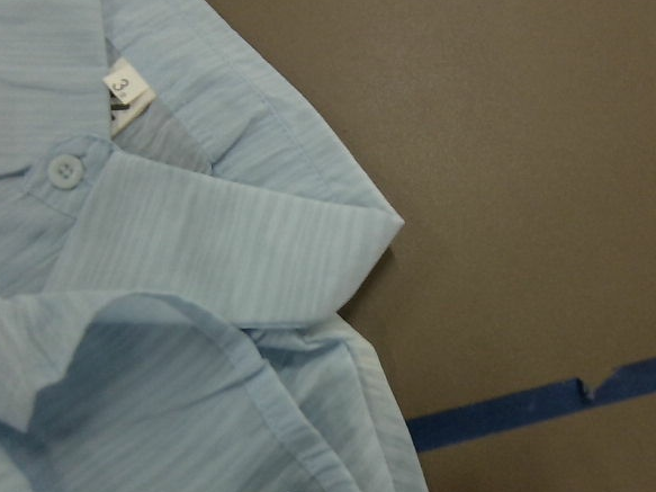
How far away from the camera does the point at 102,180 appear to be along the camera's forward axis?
188 mm

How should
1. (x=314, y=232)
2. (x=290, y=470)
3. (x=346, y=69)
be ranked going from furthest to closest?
(x=346, y=69)
(x=314, y=232)
(x=290, y=470)

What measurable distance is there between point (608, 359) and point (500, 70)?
110mm

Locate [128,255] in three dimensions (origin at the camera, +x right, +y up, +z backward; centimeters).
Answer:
(-6.8, -0.3, -17.8)

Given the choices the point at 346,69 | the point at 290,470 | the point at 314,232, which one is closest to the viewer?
the point at 290,470

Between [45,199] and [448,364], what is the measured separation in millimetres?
151

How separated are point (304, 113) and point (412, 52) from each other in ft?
0.162

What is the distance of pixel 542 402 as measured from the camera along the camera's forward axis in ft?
0.516

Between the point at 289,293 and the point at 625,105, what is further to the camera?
the point at 625,105

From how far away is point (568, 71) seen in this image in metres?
0.195

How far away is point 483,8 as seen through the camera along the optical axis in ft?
0.677

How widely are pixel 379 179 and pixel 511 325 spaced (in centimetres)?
6.6

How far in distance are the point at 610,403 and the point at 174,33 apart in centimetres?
20.4

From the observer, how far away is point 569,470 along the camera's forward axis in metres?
0.151

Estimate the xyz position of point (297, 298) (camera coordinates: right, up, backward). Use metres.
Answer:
(-0.010, -0.017, -0.165)

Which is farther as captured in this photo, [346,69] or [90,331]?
[346,69]

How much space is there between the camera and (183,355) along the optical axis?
16.2 cm

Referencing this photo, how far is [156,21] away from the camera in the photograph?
0.690 feet

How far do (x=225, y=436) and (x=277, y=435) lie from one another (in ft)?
0.052

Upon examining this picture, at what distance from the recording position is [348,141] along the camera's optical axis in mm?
190

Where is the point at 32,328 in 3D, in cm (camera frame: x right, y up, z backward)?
(-8.8, -2.5, -15.6)

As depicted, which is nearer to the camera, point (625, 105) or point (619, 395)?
point (619, 395)

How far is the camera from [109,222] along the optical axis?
0.183 m
